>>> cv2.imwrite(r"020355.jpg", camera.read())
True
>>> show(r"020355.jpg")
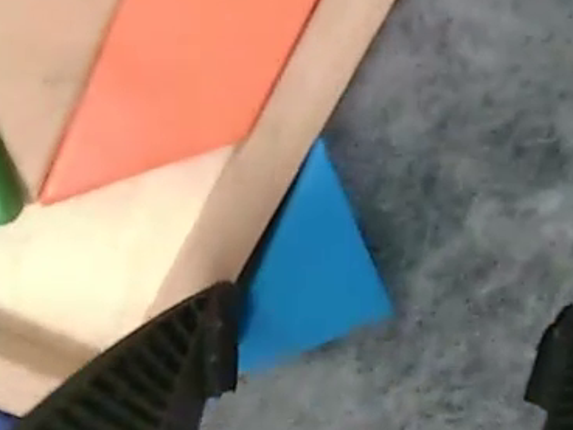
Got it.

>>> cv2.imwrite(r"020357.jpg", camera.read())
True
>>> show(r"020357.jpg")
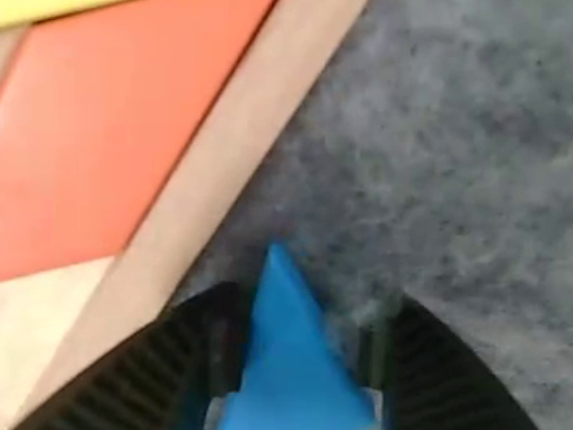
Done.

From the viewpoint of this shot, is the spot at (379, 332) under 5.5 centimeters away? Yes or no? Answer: No
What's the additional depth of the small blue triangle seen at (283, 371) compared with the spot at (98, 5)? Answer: 3.0 centimeters
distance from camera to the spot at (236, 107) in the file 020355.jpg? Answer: 11.1 centimeters
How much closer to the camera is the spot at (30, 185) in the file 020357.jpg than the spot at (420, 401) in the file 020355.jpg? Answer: 3.4 centimeters
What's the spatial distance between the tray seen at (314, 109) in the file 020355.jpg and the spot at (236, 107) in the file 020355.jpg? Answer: 1.2 centimeters
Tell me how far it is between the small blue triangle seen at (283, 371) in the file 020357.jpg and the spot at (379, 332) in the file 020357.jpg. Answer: 1.9 centimeters
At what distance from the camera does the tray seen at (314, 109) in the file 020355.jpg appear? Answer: 11.2 centimeters
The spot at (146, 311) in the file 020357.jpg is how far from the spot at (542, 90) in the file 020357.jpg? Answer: 7.4 centimeters
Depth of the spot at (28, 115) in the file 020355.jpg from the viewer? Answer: 11.0 centimeters
